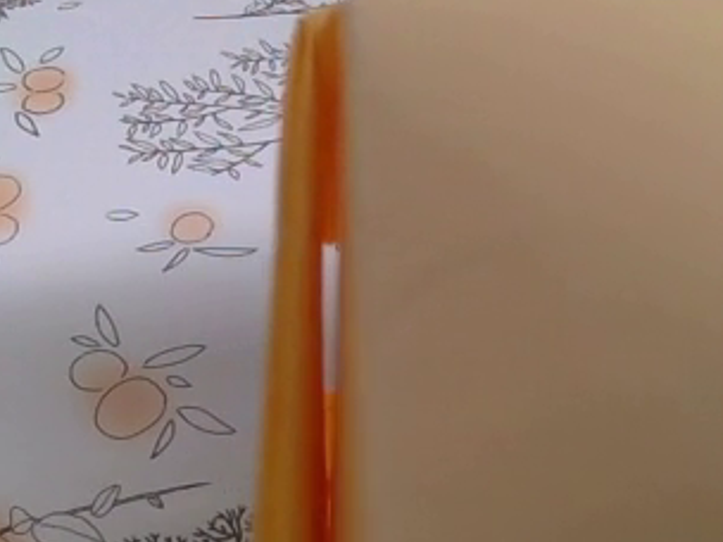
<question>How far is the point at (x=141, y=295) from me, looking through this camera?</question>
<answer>approximately 17.1 cm</answer>
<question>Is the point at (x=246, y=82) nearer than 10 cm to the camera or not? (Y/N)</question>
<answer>N</answer>
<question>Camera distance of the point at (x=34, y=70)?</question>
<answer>approximately 21.2 cm</answer>
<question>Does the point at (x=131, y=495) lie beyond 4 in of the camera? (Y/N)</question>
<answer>Y</answer>
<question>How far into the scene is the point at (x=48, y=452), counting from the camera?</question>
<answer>approximately 14.9 cm</answer>
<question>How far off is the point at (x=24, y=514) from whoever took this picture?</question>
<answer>approximately 14.2 cm</answer>
